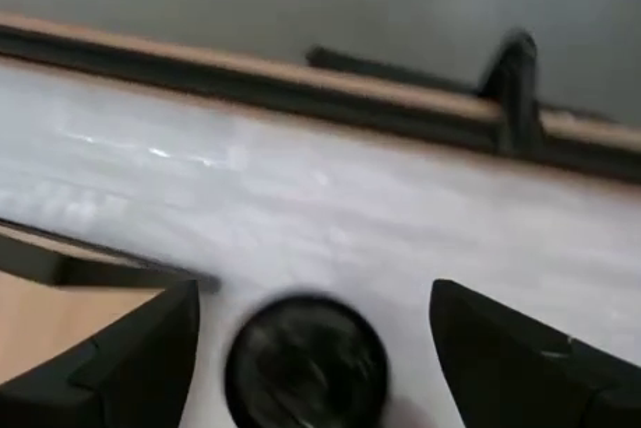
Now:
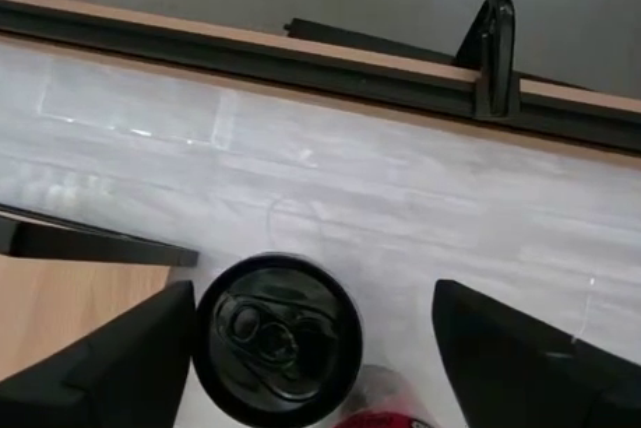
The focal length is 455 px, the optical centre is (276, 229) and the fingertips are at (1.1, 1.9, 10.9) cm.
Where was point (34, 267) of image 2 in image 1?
[58, 290]
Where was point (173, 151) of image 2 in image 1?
[191, 173]
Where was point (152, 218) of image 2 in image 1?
[170, 241]
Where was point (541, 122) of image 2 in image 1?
[565, 157]
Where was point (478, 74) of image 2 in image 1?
[499, 110]
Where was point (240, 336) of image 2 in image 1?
[268, 368]
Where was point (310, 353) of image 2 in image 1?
[336, 387]
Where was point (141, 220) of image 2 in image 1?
[159, 242]
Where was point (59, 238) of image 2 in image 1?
[97, 270]
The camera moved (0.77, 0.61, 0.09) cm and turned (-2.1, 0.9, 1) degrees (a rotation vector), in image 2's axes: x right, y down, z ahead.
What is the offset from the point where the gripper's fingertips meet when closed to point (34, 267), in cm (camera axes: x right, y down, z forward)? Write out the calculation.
In image 1: (58, 290)
Lens distortion: small, but the point shifts too little to triangulate reliably
Depth by eye ~ 27.9 cm
Right of the camera ~ -15.0 cm
Down from the camera ~ 2.3 cm
From the fingertips = (right, down, depth) - fingertips = (-15.0, 2.3, 27.9) - (1.1, 1.9, 10.9) = (-16.1, 0.4, 17.0) cm
Is that point where the fingertips would close? no
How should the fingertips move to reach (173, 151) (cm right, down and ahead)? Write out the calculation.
In image 1: (191, 173)
Lens distortion: small
Corrected for the turn = (191, 173) rotated by (2.1, -0.9, -1) degrees = (182, 157)
Disparity in x = 182 - 173 = 9 px, too small to triangulate
Depth by eye ~ 32.4 cm
Right of the camera = (x - centre x) * depth / focal length = (173 - 276) * 32.4 / 455 = -7.3 cm
Down from the camera = (y - centre y) * depth / focal length = (151 - 229) * 32.4 / 455 = -5.6 cm
From the fingertips = (right, down, depth) - fingertips = (-7.3, -5.6, 32.4) - (1.1, 1.9, 10.9) = (-8.4, -7.5, 21.5) cm
Is that point where the fingertips would close? no
